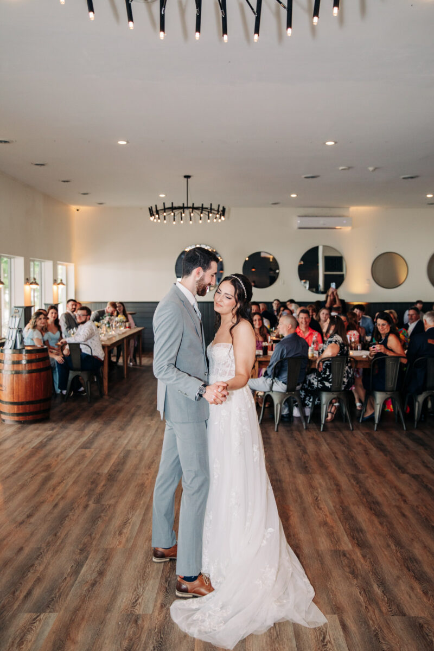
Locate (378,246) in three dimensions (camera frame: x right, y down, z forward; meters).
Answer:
(3.96, -1.95, 12.77)

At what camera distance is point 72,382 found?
7.83 m

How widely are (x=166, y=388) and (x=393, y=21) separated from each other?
2.99m

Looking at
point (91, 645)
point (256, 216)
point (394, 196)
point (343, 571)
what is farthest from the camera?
point (256, 216)

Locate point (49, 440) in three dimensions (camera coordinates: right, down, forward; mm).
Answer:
(-1755, 1205, 5453)

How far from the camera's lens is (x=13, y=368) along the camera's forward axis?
590cm

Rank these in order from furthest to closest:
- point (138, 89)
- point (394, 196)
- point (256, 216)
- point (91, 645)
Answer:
1. point (256, 216)
2. point (394, 196)
3. point (138, 89)
4. point (91, 645)

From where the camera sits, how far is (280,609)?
2541 mm

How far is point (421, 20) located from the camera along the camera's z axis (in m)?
3.60

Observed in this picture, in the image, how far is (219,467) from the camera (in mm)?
2818

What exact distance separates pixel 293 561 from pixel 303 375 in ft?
10.6

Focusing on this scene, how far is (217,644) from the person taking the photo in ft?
7.68

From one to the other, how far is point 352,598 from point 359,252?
10.9 metres

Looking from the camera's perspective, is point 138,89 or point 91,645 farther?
point 138,89

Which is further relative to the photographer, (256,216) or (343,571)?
(256,216)

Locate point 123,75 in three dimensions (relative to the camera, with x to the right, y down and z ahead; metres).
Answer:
(-0.82, -2.18, 4.55)

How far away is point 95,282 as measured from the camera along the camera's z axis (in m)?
12.8

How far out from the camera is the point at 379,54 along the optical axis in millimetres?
4121

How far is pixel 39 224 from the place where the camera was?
10242 millimetres

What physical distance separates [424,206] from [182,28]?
32.9ft

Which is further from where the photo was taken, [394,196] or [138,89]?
[394,196]

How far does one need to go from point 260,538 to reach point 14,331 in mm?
4376

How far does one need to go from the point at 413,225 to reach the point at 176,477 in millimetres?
11481
